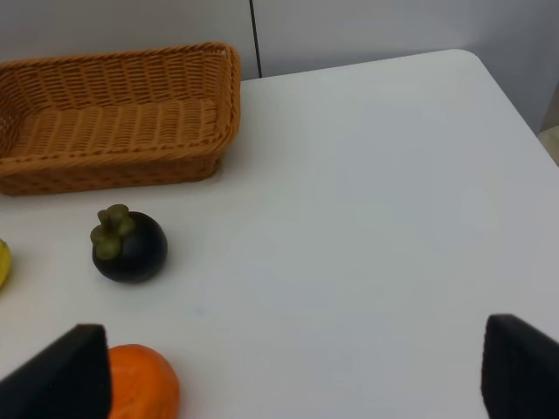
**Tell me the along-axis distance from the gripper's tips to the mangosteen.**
The mangosteen is 30.2 cm ahead.

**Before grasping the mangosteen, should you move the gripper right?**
no

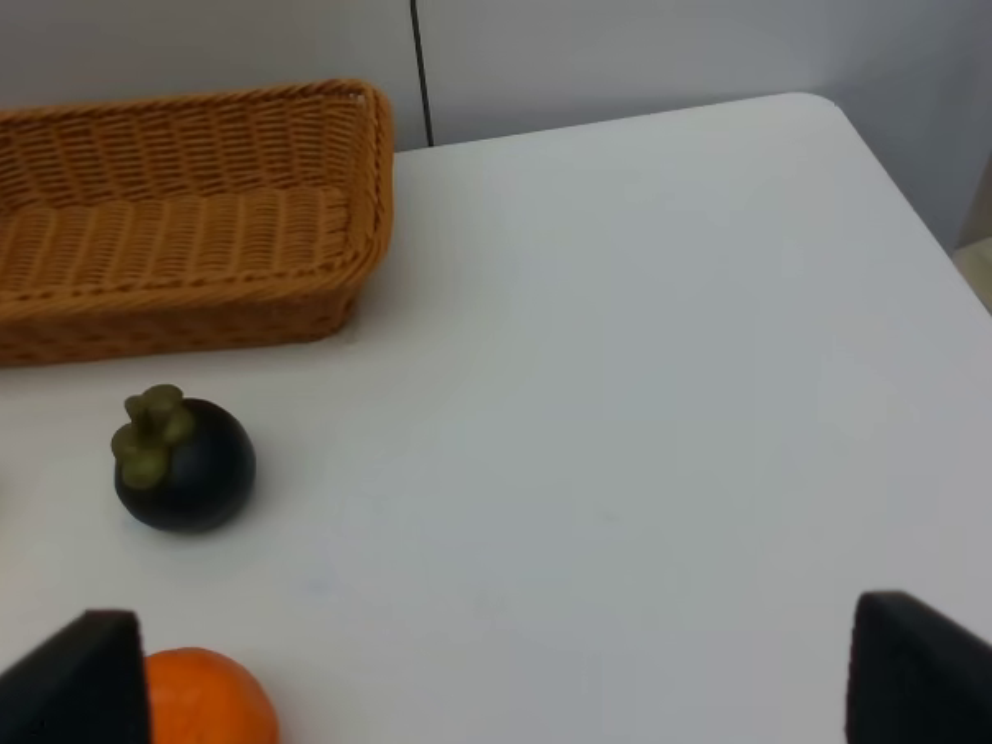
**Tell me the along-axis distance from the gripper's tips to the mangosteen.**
The mangosteen is 30.2 cm ahead.

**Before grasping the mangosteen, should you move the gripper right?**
no

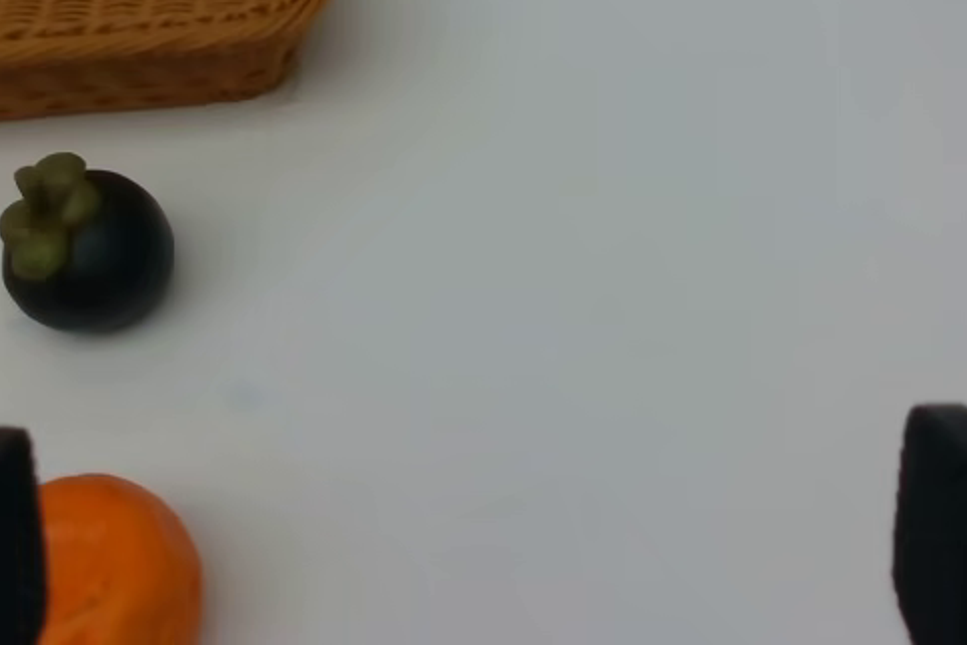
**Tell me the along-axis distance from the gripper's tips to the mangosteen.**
The mangosteen is 30.3 cm ahead.

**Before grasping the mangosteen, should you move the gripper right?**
no

